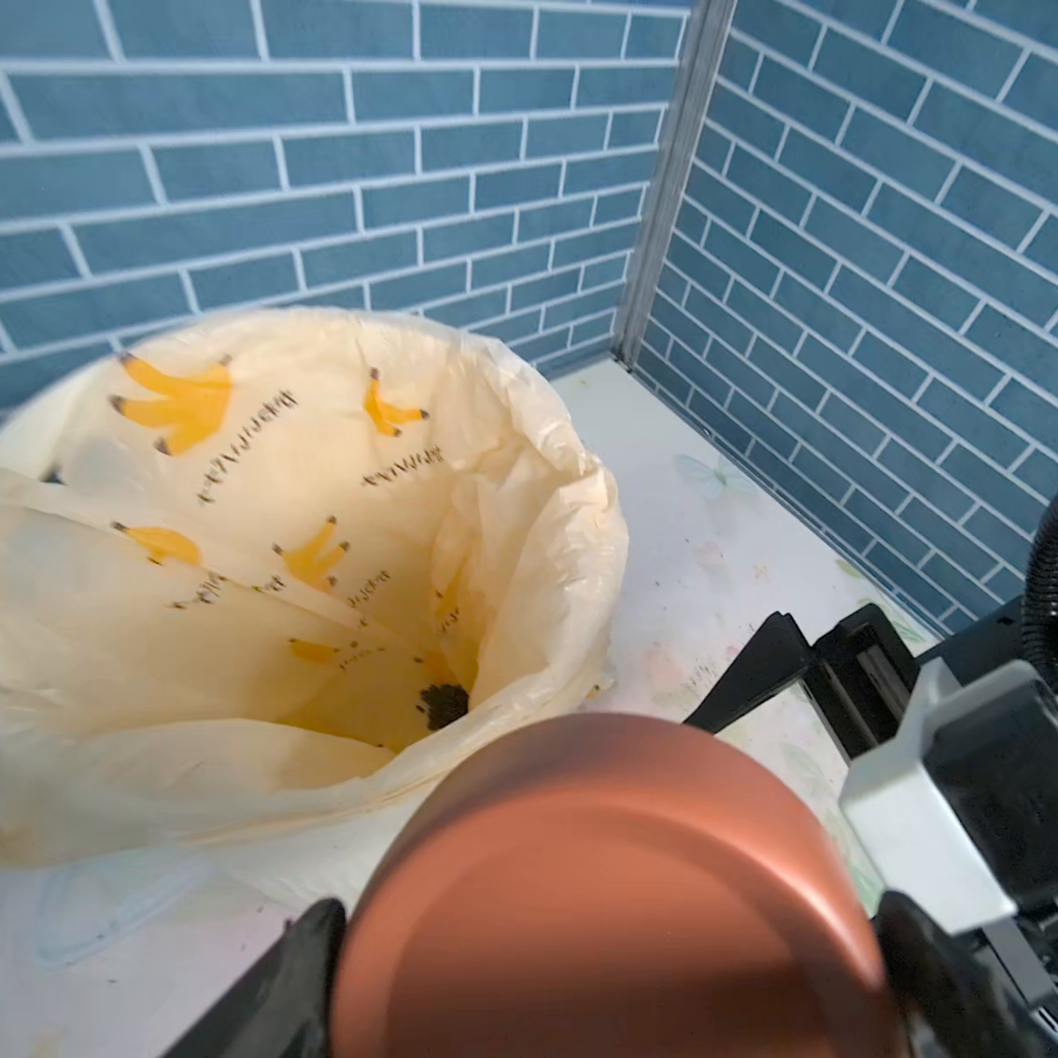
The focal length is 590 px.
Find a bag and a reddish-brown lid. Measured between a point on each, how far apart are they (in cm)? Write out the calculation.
Bag: pixel (289, 531), depth ≈ 40.1 cm
Reddish-brown lid: pixel (607, 901), depth ≈ 7.6 cm
Gap across the image ≈ 22.5 cm
Depth gap = 40.1 - 7.6 = 32.5 cm
Distance = √(gap across the image² + depth gap²) = √(22.5² + 32.5²) = 39.5 cm
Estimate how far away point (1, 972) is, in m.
0.375
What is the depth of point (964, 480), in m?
0.700
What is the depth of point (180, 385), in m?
0.313
